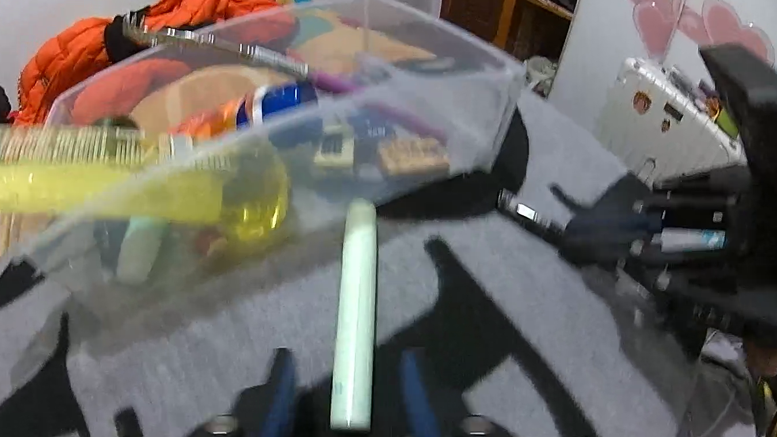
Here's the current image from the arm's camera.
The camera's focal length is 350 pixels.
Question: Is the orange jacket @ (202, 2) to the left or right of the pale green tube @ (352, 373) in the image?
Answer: left

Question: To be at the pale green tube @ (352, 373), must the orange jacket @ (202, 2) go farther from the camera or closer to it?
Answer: closer

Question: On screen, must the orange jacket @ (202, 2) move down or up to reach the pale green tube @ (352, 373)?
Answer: down

